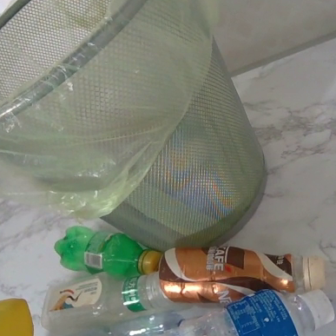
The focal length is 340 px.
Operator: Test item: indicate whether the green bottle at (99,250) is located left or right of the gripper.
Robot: Left for the green bottle at (99,250).
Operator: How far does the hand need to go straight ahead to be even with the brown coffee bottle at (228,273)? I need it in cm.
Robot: The brown coffee bottle at (228,273) is 19.9 centimetres ahead.
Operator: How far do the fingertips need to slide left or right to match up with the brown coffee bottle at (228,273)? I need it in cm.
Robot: It comes to 4.0 centimetres right.
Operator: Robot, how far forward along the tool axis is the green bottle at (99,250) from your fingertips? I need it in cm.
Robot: Something like 28.8 centimetres.
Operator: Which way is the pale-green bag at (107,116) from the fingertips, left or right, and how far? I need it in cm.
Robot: About 5.6 centimetres left, I think.
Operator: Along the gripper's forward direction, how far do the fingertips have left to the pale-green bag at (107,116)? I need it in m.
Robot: I'd say 0.166 metres.
